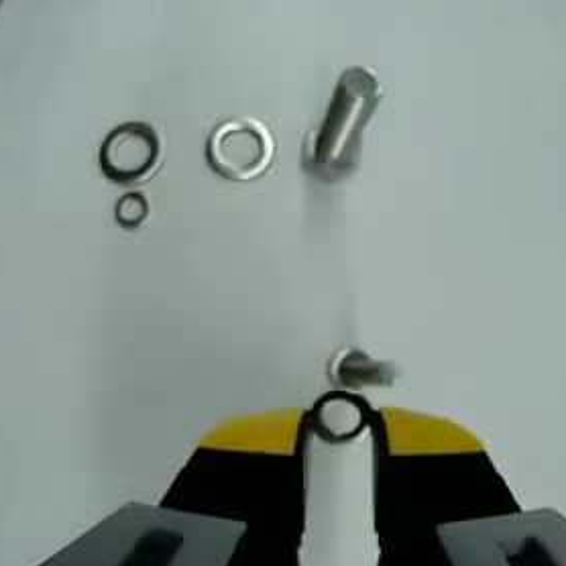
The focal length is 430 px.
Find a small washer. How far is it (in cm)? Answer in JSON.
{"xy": [243, 125], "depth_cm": 22.1}
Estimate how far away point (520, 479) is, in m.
0.190
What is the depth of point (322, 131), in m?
0.197
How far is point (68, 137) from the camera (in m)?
0.201
